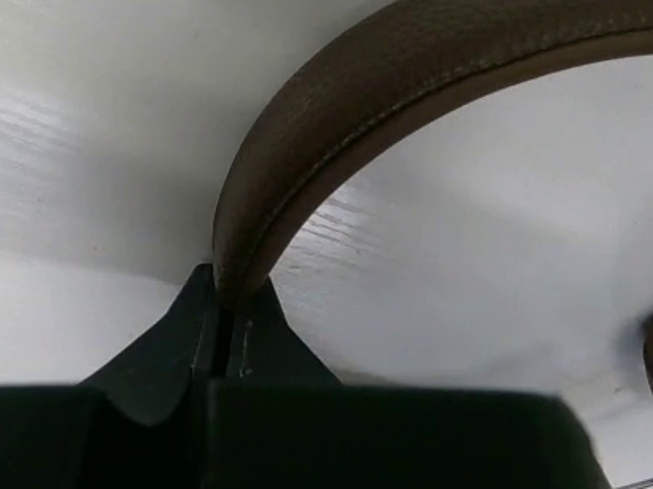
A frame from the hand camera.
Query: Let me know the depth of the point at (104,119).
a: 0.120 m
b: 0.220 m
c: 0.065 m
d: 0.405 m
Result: a
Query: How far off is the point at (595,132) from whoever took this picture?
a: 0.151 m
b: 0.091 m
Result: a
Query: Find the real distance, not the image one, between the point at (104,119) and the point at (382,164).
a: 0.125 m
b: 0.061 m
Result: b
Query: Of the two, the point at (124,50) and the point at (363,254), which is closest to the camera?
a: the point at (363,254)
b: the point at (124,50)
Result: b
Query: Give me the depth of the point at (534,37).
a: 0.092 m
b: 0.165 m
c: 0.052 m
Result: a
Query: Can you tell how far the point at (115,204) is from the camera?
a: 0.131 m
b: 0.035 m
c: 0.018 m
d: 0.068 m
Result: a
